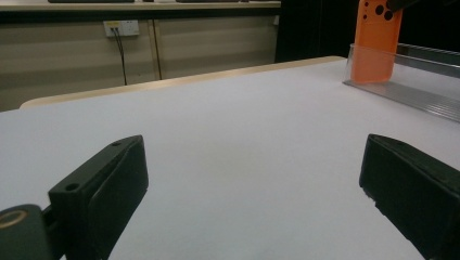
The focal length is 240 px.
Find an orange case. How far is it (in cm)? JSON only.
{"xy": [379, 22], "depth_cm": 41.1}
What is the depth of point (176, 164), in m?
0.238
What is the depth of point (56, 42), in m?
1.130
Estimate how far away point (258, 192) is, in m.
0.208
